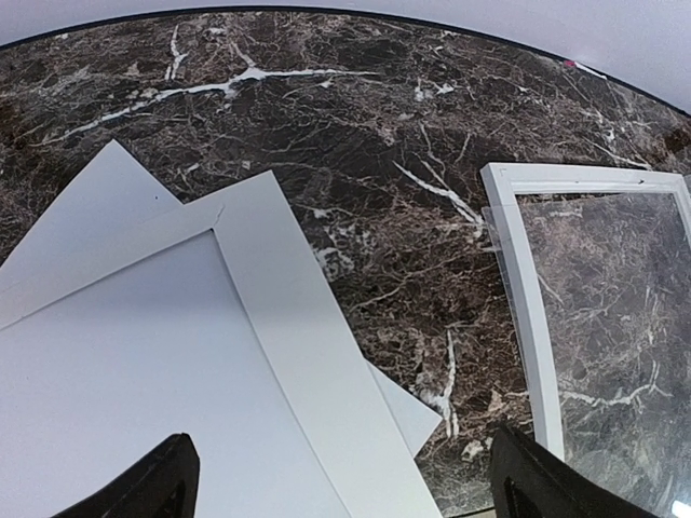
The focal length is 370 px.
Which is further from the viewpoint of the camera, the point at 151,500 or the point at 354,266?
the point at 354,266

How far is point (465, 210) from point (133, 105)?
265 millimetres

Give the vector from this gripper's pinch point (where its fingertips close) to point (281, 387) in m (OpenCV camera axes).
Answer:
(-0.034, 0.020, 0.114)

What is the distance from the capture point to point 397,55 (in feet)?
0.957

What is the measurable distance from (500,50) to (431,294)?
28.2 centimetres

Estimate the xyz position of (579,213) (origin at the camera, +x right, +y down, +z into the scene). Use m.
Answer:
(0.216, -0.042, 0.280)

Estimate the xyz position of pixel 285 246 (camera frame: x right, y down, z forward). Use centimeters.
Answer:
(-3.1, -0.9, 22.6)

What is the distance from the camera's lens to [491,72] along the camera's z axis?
30.8 cm

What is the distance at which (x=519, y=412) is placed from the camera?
224 millimetres

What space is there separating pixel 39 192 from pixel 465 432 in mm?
345

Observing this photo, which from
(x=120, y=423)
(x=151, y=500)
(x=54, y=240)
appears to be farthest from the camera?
(x=54, y=240)

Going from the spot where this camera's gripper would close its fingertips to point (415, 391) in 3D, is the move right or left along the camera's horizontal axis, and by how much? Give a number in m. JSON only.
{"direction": "right", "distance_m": 0.047}

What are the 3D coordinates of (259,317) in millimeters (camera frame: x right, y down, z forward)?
(-45, 34, 213)

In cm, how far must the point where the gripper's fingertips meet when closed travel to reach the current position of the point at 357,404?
11.9

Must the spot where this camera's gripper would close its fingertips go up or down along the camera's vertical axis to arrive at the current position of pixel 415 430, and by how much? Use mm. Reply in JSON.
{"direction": "down", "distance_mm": 50}

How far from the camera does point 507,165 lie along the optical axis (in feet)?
0.841

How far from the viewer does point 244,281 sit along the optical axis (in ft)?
0.711

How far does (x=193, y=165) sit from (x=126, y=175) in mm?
49

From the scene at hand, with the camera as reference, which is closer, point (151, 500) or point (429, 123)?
point (151, 500)

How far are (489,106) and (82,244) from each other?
342 millimetres

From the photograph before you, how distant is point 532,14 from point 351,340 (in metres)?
0.398

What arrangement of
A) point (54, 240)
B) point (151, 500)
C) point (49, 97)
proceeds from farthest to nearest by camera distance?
point (49, 97) → point (54, 240) → point (151, 500)

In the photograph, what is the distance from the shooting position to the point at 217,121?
0.807 feet

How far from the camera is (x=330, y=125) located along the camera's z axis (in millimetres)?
259

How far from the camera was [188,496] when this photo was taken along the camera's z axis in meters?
0.083

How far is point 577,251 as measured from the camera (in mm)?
268

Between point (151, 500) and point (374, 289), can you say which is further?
point (374, 289)
